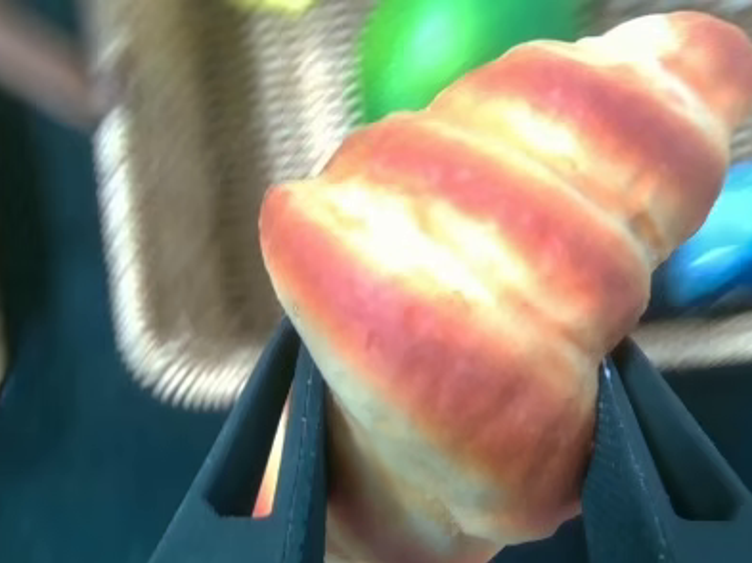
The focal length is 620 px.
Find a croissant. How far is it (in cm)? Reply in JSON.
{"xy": [473, 238], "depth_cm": 9.2}
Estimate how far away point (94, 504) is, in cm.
26.3
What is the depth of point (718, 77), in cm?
10.2
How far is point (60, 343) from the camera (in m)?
0.261
